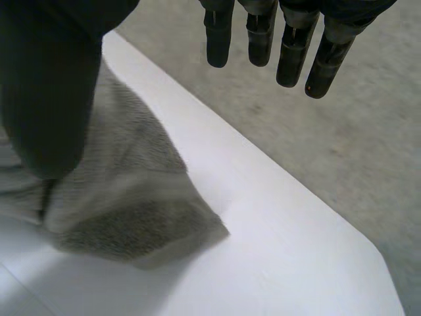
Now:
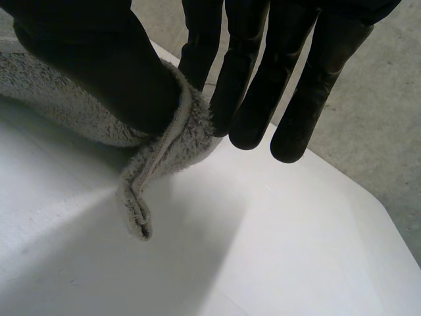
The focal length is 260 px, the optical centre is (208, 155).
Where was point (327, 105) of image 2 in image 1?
[333, 150]
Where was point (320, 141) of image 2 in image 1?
[325, 185]
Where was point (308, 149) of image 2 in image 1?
[310, 191]
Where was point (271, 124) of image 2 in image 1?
[276, 163]
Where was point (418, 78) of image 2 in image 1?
out of view
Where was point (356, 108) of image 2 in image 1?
[364, 157]
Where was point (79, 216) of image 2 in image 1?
out of view
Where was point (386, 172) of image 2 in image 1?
[389, 223]
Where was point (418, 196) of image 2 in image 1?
[420, 251]
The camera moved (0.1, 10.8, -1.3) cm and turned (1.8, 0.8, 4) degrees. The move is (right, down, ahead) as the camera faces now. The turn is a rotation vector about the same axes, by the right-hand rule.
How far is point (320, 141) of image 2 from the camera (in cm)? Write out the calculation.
Same point in image 1: (325, 185)
Lens distortion: small
Without the rotation = (325, 185) rotated by (-1.8, -0.8, -4) degrees = (323, 185)
Shift in y = 185 - 141 = 44 px
Pixels from centre = 185 - 155 = 30 px
Depth = (focal length × move down - pixels from centre × move ahead) / shift = (260 × 10.8 - 30 × (-1.3)) / 44 = (2808 - (-39)) / 44 = 2847 / 44 = 64.7 cm
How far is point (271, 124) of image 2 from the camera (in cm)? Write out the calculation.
Same point in image 1: (276, 163)
Lens distortion: small
Without the rotation = (276, 163) rotated by (-1.8, -0.8, -4) degrees = (273, 167)
Shift in y = 167 - 124 = 43 px
Pixels from centre = 167 - 155 = 12 px
Depth = (focal length × move down - pixels from centre × move ahead) / shift = (260 × 10.8 - 12 × (-1.3)) / 43 = (2808 - (-15.6)) / 43 = 2823.6 / 43 = 65.7 cm
